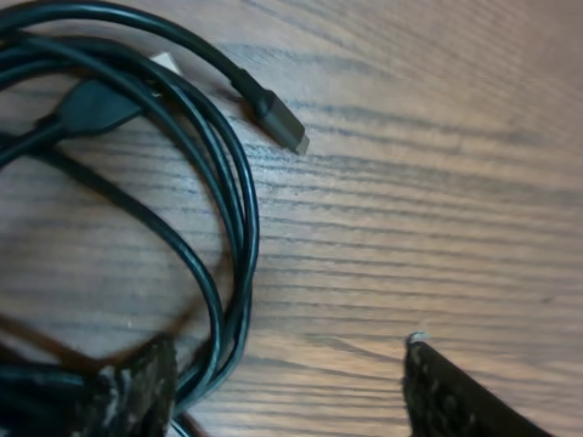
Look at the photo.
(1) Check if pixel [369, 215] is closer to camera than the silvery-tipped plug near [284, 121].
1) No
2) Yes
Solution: 1
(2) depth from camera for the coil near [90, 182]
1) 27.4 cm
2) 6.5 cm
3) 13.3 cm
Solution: 3
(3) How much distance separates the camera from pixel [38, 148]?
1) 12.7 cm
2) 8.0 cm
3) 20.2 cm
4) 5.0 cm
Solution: 1
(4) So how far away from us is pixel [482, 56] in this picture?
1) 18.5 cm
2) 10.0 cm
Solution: 1
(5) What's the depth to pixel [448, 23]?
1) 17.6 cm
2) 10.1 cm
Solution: 1
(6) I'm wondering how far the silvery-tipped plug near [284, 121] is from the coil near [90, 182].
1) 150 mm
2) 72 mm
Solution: 2
